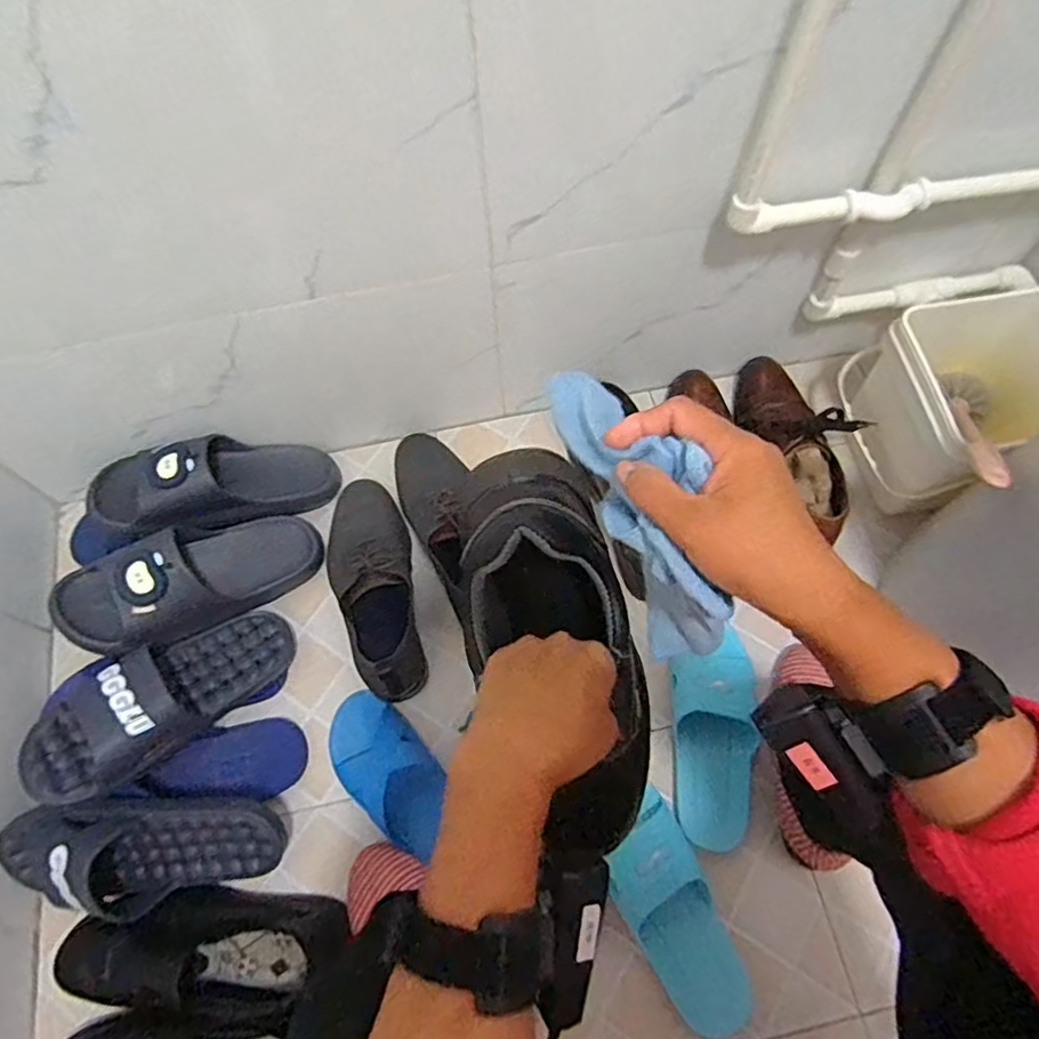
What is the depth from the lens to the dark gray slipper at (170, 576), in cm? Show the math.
Opposite edges: (58, 631), (315, 527)
Physical size parallel to the image plane ~ 31.2 cm
Size in pixels = sqrt((315 - 58)**2 + (631 - 527)**2) = 277 px
Focal length ~ 690 px
Depth = focal length * physical size / size in pixels = 690 * 31.2 / 277 = 77.7 cm
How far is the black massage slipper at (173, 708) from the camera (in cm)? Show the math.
Opposite edges: (21, 786), (283, 618)
Physical size parallel to the image plane ~ 33.2 cm
Size in pixels = sqrt((283 - 21)**2 + (786 - 618)**2) = 311 px
Depth = focal length * physical size / size in pixels = 690 * 33.2 / 311 = 73.7 cm
